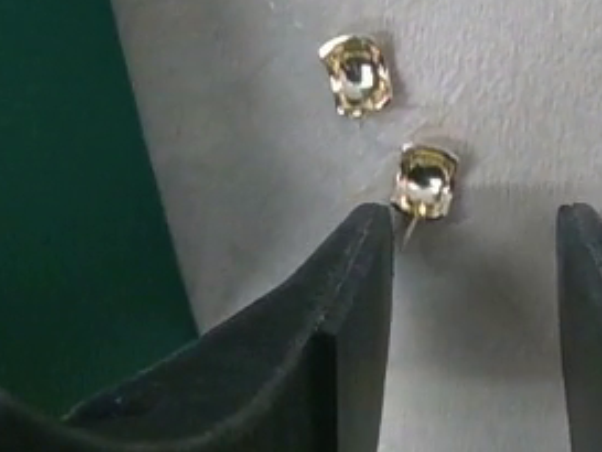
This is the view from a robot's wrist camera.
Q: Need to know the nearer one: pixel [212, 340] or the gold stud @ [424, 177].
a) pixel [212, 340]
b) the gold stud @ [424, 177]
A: a)
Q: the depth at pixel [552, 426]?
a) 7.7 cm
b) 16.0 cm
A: b)
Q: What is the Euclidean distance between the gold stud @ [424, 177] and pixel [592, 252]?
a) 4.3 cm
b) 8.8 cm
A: a)
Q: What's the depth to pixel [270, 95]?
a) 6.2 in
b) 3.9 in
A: a)
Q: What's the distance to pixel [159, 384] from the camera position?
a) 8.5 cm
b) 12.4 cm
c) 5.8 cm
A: a)
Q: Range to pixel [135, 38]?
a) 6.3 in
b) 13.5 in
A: a)
